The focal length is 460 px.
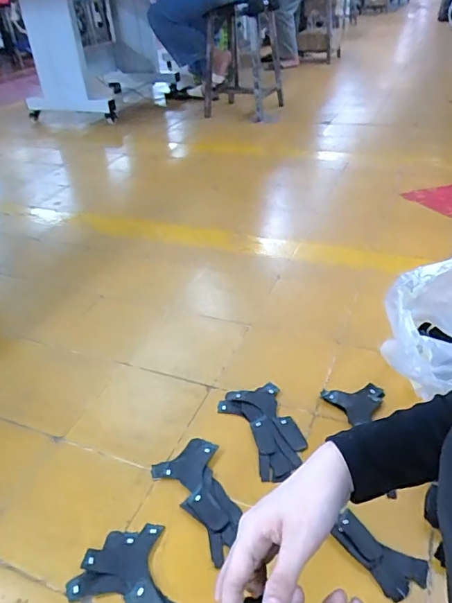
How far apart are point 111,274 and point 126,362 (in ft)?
1.14

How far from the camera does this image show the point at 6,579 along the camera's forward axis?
61.1 centimetres

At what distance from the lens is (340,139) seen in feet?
6.50

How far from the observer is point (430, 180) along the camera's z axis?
1600 millimetres

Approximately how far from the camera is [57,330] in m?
1.02

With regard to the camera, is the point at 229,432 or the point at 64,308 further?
the point at 64,308

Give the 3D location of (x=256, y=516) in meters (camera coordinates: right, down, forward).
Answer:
(0.023, 0.164, 0.356)

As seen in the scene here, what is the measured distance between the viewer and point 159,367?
3.028 feet

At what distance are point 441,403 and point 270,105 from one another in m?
2.27

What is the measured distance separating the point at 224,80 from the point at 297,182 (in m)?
1.19

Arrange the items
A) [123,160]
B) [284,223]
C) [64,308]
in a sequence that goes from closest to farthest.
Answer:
[64,308], [284,223], [123,160]

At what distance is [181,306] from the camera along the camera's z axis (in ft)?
3.54

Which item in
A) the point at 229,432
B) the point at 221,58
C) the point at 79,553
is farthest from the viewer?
the point at 221,58

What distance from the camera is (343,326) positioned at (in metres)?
0.96

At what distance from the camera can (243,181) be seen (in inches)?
66.68

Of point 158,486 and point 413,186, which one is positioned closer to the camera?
point 158,486

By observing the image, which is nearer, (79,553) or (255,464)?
(79,553)

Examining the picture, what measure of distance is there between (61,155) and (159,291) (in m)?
1.32

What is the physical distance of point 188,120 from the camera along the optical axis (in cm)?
235.6

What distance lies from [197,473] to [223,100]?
226.5 centimetres

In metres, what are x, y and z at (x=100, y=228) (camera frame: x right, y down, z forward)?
(-0.375, -0.219, 1.392)

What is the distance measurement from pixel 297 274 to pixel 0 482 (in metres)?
0.76

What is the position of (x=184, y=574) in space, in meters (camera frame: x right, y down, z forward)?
(-0.053, 0.354, 0.601)
